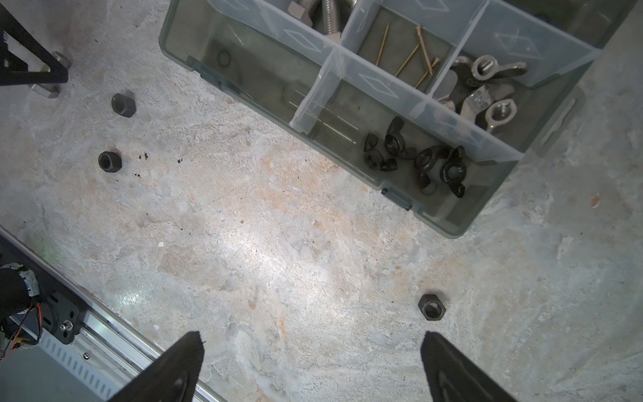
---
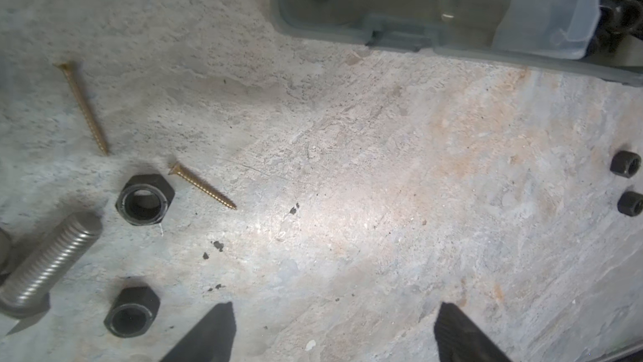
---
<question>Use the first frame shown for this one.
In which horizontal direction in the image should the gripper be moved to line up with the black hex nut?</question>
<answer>right</answer>
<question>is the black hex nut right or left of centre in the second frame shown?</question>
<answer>left</answer>
